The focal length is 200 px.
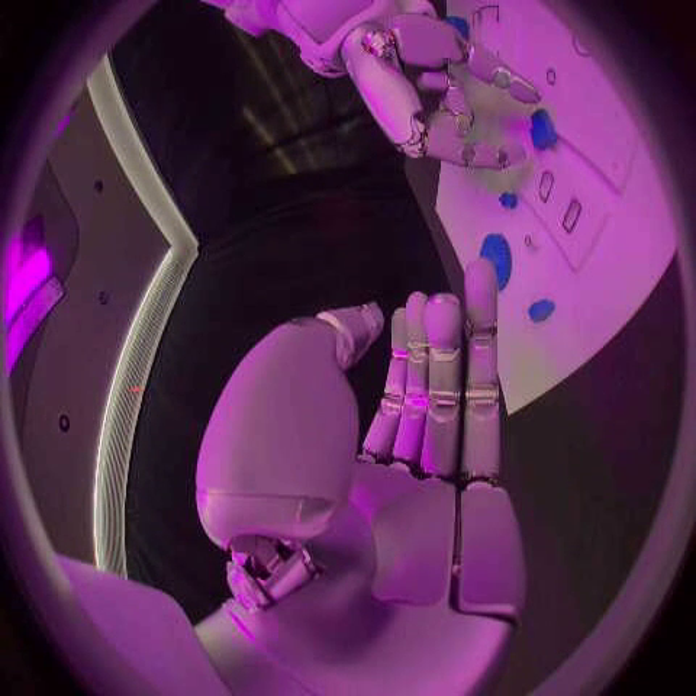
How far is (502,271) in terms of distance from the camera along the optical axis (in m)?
0.182
